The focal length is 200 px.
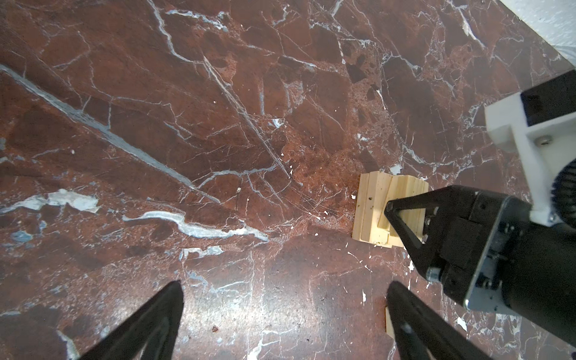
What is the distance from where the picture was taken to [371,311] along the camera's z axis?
24.8 centimetres

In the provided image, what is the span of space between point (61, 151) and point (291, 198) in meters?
0.197

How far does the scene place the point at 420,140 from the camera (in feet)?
0.969

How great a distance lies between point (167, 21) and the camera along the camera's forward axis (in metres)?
0.191

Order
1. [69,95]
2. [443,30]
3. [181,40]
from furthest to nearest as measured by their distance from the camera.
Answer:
1. [443,30]
2. [181,40]
3. [69,95]

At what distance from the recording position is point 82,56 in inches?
6.58

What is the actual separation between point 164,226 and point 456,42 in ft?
1.623

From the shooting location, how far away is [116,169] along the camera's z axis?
170mm

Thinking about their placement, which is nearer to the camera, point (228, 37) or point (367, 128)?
point (228, 37)

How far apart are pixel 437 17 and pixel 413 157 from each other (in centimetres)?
22.5

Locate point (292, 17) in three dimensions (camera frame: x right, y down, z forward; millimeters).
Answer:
(6, -176, 236)

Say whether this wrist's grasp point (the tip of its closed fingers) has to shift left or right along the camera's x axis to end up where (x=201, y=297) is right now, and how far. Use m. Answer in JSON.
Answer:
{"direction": "left", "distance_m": 0.078}

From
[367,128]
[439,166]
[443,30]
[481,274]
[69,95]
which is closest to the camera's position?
[481,274]

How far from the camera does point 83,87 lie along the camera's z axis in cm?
16.6

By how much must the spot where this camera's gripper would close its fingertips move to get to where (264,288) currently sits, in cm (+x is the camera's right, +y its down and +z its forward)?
(-2.2, 5.3, 11.2)

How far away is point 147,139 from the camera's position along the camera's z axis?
179mm

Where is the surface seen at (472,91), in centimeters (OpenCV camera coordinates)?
(31.8, -14.1, 34.6)

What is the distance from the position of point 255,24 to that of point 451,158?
33.2cm

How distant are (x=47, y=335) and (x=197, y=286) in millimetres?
104

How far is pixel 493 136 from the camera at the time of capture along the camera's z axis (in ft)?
0.496

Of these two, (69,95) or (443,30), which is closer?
(69,95)

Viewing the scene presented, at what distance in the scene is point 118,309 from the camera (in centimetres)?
16.5

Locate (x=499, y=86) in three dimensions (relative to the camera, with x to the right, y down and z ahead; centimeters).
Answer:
(39.3, -16.2, 37.5)

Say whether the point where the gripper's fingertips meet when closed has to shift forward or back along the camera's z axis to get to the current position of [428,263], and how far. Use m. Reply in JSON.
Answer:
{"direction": "forward", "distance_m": 0.049}

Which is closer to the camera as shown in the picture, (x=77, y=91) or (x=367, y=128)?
(x=77, y=91)

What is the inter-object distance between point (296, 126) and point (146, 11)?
17.1 cm

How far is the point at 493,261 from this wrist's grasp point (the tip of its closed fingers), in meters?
0.124
